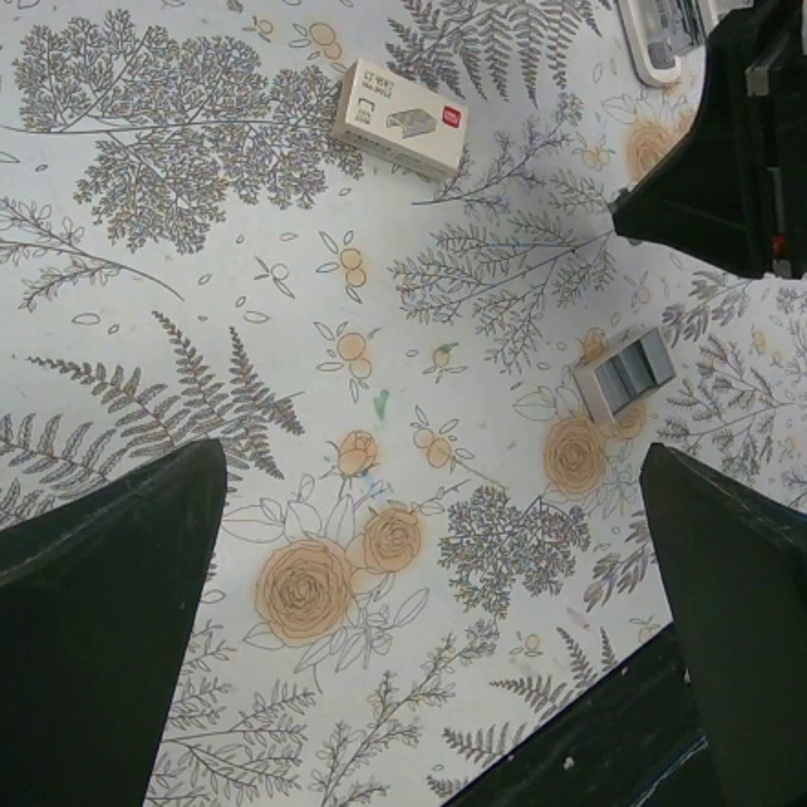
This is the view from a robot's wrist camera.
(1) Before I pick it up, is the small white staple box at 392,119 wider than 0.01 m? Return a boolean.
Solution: true
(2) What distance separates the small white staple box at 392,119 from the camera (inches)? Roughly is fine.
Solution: about 12 in
